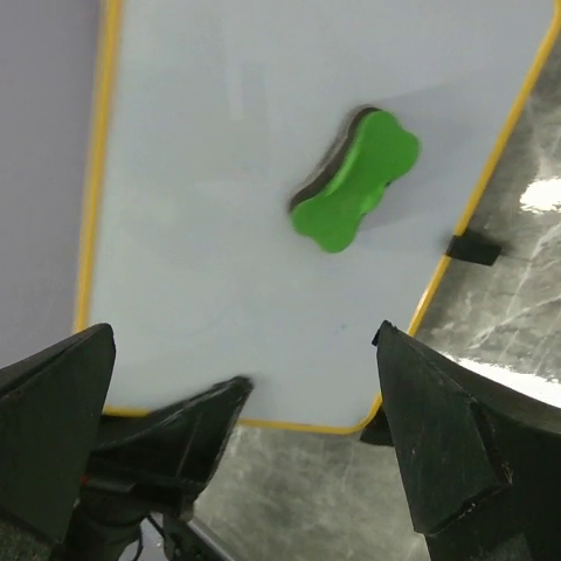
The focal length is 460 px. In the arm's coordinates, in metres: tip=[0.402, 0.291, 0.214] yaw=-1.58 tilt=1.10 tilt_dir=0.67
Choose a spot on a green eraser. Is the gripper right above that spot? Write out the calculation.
Green eraser: pixel (355, 181)
Spot straight below the gripper: (512, 287)
Error right in the image ≈ -0.038 m
Error up in the image ≈ 0.058 m
Image right, in the arm's axes = (cos(yaw), sin(yaw)) = (cos(-1.58), sin(-1.58)) = (-0.009, -1.000)
Image up, in the arm's axes = (-sin(yaw), cos(yaw)) = (1.000, -0.009)
Move = error right × image right + error up × image up = -0.038 × (-0.009, -1.000) + 0.058 × (1.000, -0.009) = (0.058, 0.037) m
Target = tip + move = (0.402, 0.291) + (0.058, 0.037) = (0.460, 0.328) m
Length of the move = √(0.058² + 0.037²) = 0.069 m
Lined up (within 0.02 m)? 0.069 ≥ 0.02, so no
